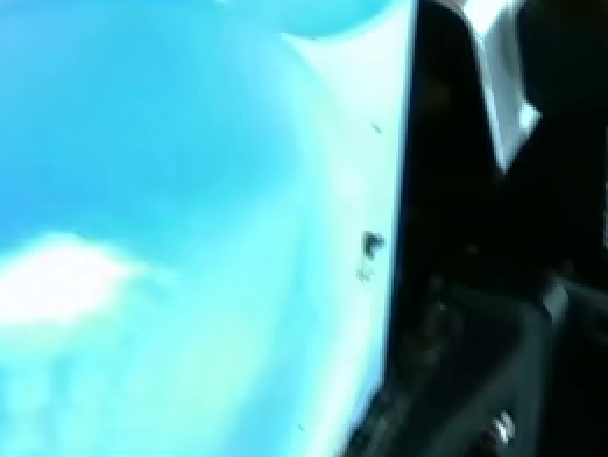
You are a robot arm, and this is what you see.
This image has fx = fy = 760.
Say how far the spot at pixel <310, 106> is from the spot at pixel <488, 360>. Use centimetres. Format: JSON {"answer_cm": 6.3}
Say how far the spot at pixel <164, 85> is from the spot at pixel <427, 378>. Use centimetres. Format: JSON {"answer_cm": 7.7}
Say how far the spot at pixel <483, 101> is from the spot at pixel <366, 122>. Use centimetres. Format: JSON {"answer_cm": 3.5}
I need to know: is the spot at pixel <164, 85> over 20 cm from the camera? Format: JSON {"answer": false}
Measured from the camera, is the spot at pixel <366, 122> farther than the spot at pixel <427, 378>? Format: JSON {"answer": false}
